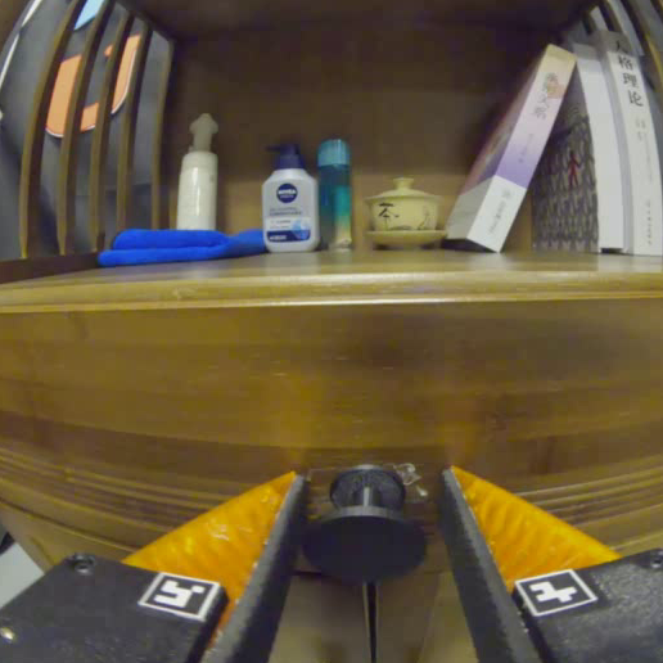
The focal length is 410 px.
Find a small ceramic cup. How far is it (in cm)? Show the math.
Position in the image: (405, 210)
Endpoints: (366, 204), (440, 204)
Size in pixels = 440 - 366 = 74 px
Real size ≈ 7.3 cm
Distance from the camera = focal length * real size / size in pixels = 410 * 7.3 / 74 = 40.4 cm
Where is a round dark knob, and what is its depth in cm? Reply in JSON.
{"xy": [365, 541], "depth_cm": 10.5}
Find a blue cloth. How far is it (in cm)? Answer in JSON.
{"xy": [171, 246], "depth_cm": 33.4}
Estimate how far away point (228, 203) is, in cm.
46.4
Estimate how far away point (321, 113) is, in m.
0.44
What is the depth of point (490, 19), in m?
0.39
